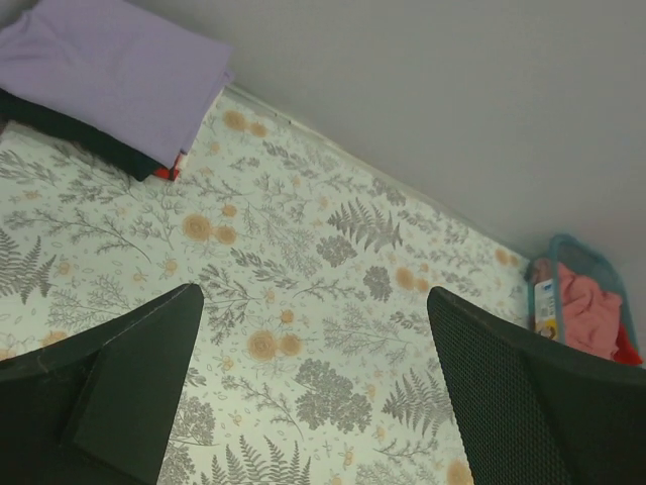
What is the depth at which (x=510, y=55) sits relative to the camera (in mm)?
530

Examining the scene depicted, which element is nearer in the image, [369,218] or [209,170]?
[209,170]

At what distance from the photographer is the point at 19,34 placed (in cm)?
44.8

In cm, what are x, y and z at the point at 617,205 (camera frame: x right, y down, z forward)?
(57.2, -7.7, 74.0)

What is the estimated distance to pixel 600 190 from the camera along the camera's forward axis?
713mm

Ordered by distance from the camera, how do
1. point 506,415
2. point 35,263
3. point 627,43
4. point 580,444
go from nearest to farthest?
point 580,444, point 506,415, point 35,263, point 627,43

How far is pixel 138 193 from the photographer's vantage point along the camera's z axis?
517mm

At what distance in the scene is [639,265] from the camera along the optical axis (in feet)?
2.86

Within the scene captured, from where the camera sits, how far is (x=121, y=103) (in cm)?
47.6

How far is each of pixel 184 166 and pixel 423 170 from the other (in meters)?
0.44

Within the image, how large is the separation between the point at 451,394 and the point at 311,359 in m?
0.44

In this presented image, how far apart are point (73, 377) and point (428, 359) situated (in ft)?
2.11

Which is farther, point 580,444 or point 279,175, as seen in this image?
point 279,175

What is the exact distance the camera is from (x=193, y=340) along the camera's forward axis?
0.472ft

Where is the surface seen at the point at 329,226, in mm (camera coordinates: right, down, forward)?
(24, -32, 650)

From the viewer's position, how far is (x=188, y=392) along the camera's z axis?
18.13 inches

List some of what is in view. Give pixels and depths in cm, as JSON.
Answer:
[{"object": "purple shirt", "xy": [111, 66], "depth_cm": 48.7}, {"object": "black shirt", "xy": [81, 131], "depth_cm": 46.8}]

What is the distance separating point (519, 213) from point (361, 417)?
0.53 meters
